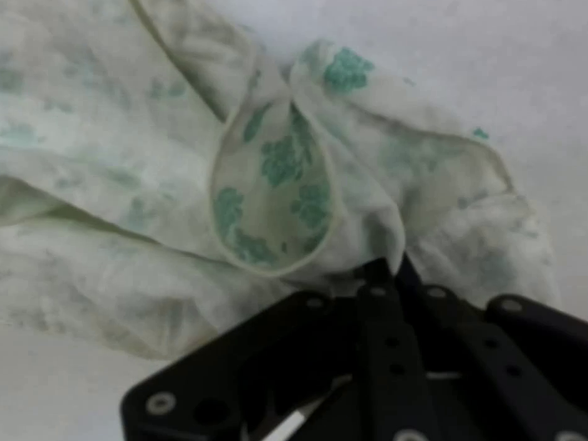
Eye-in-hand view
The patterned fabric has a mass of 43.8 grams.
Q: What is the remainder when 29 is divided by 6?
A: The remainder is 5.
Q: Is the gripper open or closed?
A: Closed, or nearly closed
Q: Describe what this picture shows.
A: A black robotic gripper is at a crumpled piece of pale fabric with a green floral print, which lies on a plain whitish surface.
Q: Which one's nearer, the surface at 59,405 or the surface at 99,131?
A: surface at 99,131
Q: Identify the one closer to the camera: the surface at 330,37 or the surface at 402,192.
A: surface at 330,37
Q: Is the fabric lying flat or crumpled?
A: Crumpled
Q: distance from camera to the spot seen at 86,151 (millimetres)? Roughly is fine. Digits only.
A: 160
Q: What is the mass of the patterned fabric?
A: The patterned fabric has a mass of 43.8 grams.
